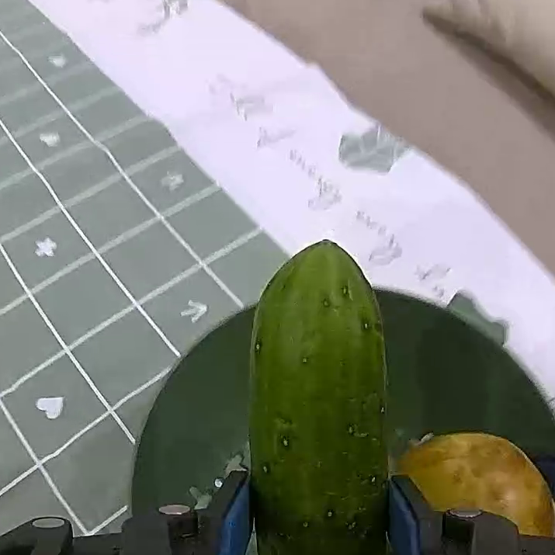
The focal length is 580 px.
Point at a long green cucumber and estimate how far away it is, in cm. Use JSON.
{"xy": [315, 355], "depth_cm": 11.9}
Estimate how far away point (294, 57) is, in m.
0.468
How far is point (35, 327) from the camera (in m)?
0.303
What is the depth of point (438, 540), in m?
0.102
